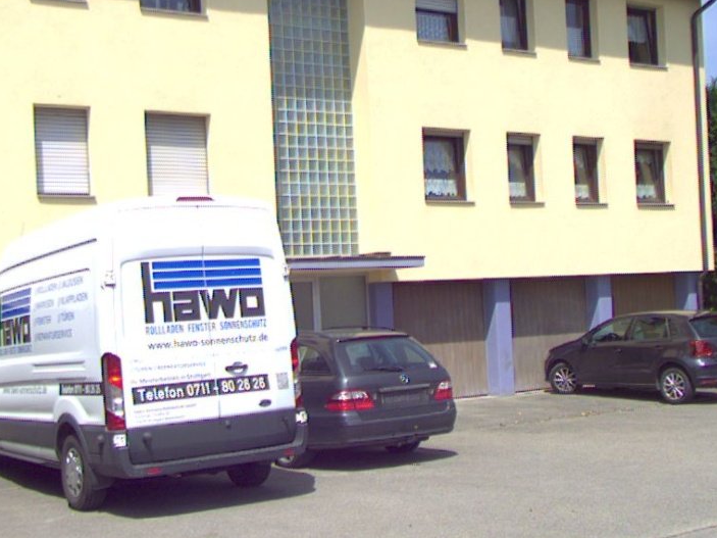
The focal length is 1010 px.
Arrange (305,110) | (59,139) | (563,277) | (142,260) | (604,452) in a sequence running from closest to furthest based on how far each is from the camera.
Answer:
(142,260) < (604,452) < (59,139) < (305,110) < (563,277)

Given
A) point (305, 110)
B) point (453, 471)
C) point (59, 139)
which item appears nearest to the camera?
point (453, 471)

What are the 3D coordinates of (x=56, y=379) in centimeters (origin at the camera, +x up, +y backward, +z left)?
(-100, -931, 287)

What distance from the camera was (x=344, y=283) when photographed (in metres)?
17.7

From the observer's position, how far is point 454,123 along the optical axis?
61.4 ft

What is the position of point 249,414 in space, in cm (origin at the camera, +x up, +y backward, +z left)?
(-125, -890, 98)

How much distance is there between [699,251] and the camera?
22490 millimetres

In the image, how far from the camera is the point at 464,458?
1129 cm

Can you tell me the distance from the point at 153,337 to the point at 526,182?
42.0 ft

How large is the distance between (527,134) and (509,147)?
573 mm

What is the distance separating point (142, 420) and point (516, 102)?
12.8 m

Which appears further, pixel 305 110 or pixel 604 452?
pixel 305 110

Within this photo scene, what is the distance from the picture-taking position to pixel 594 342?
18.6m

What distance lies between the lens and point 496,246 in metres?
19.1

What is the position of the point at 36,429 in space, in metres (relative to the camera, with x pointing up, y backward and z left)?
(-1.56, -9.90, 3.27)

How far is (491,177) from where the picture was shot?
754 inches

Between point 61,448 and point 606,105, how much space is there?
1473 cm

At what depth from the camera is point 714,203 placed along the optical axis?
2286 cm

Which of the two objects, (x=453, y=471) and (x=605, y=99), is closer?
(x=453, y=471)

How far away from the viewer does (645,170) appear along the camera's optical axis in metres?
21.8

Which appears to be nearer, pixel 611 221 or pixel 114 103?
pixel 114 103

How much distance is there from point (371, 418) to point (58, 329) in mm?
3510

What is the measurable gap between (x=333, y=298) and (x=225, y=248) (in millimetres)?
8475
